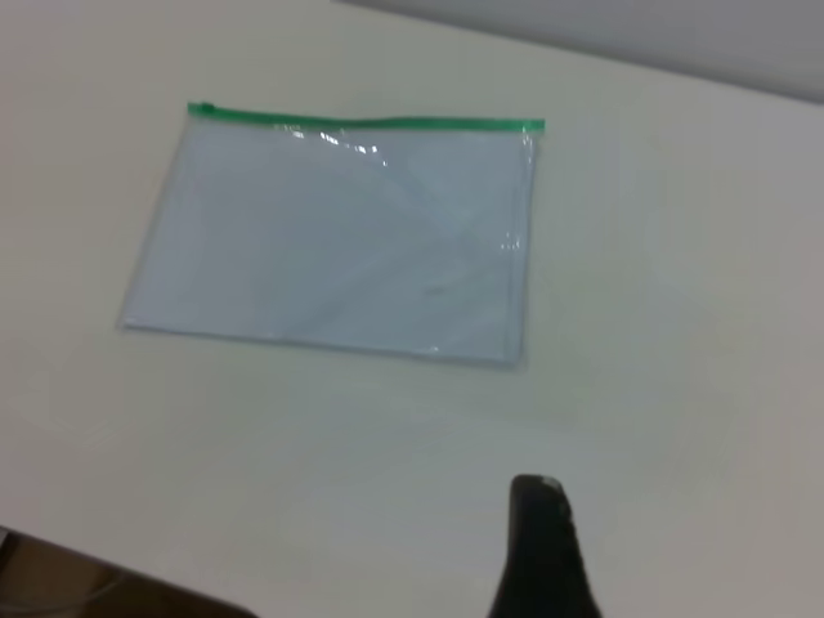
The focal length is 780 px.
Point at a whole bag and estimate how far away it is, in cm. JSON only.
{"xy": [340, 232], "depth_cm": 66.0}
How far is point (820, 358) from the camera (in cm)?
59.8
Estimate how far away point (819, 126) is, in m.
0.715
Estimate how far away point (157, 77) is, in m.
0.753
